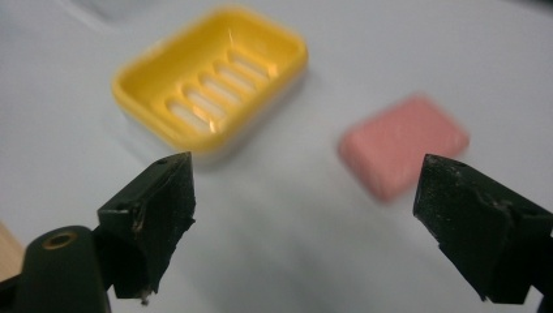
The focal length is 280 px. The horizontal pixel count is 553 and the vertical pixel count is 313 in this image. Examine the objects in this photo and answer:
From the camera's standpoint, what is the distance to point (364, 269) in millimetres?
168

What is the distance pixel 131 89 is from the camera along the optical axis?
19.8 cm

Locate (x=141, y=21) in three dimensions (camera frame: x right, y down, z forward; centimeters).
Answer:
(-13.2, -13.5, 27.8)

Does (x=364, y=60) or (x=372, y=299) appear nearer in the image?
(x=372, y=299)

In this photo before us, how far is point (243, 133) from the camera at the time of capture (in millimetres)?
213

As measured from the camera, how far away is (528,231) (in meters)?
0.060

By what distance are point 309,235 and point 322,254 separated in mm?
14

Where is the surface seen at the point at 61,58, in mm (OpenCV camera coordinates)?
(-188, -87, 247)

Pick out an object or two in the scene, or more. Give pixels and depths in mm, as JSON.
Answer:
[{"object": "soap", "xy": [402, 144], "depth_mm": 181}, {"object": "dish", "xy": [213, 78], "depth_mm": 228}]

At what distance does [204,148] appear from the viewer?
6.63 inches

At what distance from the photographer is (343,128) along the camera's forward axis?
0.221 meters

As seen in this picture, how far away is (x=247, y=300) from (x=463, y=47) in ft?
1.009

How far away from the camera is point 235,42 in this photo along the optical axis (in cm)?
24.7

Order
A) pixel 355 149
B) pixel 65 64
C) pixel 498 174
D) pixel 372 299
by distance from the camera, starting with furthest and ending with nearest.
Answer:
pixel 65 64
pixel 498 174
pixel 355 149
pixel 372 299

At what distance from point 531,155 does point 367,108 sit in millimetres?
130

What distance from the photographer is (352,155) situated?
0.605 feet

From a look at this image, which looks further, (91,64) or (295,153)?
(91,64)
